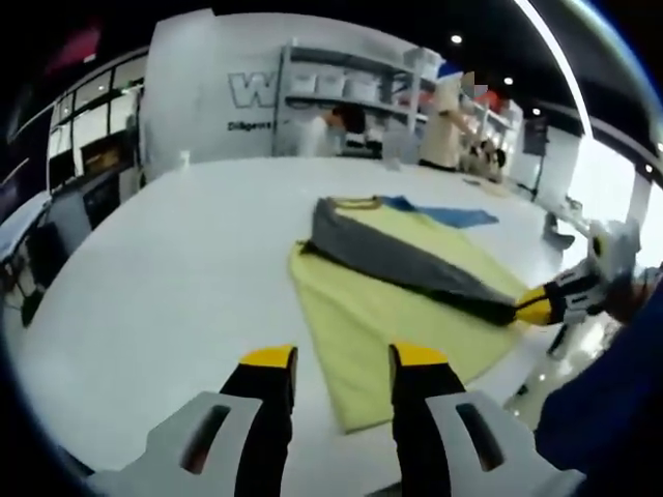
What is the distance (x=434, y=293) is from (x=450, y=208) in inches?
16.34

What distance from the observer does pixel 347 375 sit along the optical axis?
161mm

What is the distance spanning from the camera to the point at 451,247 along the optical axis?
14.59 inches

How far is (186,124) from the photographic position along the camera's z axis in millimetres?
1804

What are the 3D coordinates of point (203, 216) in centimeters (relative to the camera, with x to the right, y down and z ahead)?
(-26.8, -6.5, 38.3)

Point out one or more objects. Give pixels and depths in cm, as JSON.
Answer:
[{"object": "white table", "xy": [155, 269], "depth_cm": 23.4}]

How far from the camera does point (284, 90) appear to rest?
5.524ft

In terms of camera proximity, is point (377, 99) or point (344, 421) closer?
point (344, 421)

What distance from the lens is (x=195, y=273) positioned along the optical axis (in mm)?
244

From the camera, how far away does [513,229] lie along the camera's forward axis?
1.790 ft

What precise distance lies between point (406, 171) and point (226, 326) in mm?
1070

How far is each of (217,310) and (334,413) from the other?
0.155 metres

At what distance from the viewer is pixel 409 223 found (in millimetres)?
444

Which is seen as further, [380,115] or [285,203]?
[380,115]

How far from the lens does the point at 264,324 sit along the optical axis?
19.9 cm

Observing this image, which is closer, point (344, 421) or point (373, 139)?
point (344, 421)

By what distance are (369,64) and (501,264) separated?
8.935ft

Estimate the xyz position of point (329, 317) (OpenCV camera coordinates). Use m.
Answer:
(-0.007, 0.068, 0.213)
